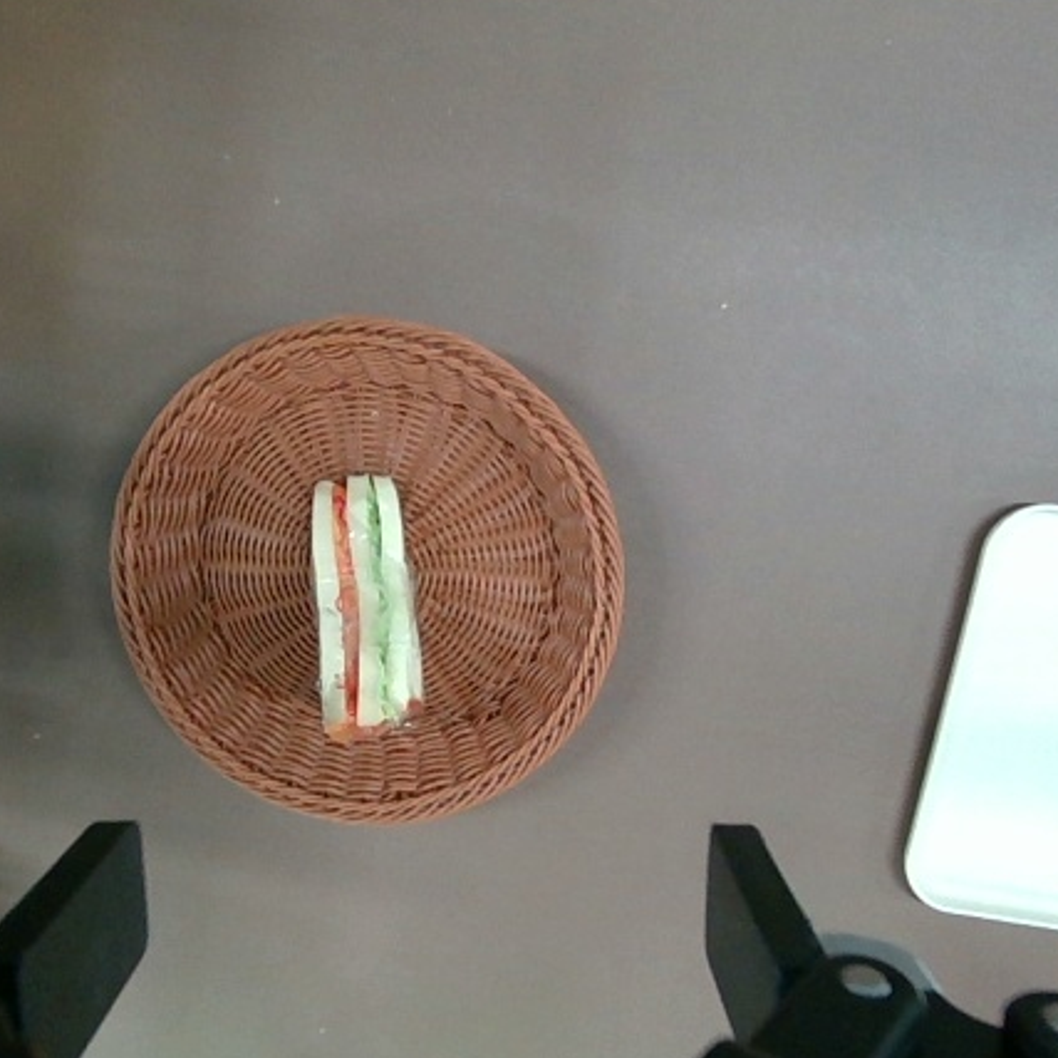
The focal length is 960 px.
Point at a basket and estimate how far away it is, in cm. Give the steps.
Pixel: (511, 531)
Edges: (112, 569), (620, 569)
Span in pixels = 620 - 112 = 508 px
Real span ~ 28.9 cm
Distance = focal length * real span / span in pixels = 960 * 28.9 / 508 = 54.6 cm
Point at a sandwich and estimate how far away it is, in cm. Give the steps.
Pixel: (367, 640)
Edges: (318, 611), (412, 606)
Span in pixels = sqrt((412 - 318)**2 + (611 - 606)**2) = 94 px
Real span ~ 4.9 cm
Distance = focal length * real span / span in pixels = 960 * 4.9 / 94 = 50.0 cm
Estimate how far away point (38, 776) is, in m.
0.64
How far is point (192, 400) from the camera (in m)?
0.53
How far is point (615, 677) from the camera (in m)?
0.60
